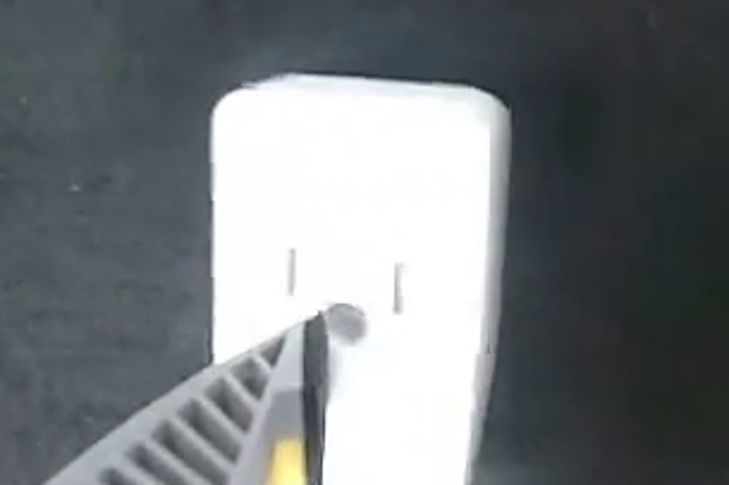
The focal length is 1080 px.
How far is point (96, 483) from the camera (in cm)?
9.8
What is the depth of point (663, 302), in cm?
12.7
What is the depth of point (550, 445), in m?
0.133
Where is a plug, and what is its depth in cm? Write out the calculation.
Location: (359, 189)
Edge pixels: (213, 320), (495, 320)
Apparent size = 495 - 213 = 282 px
Real size ≈ 3.3 cm
Distance from the camera = focal length * real size / apparent size = 1080 * 3.3 / 282 = 12.6 cm
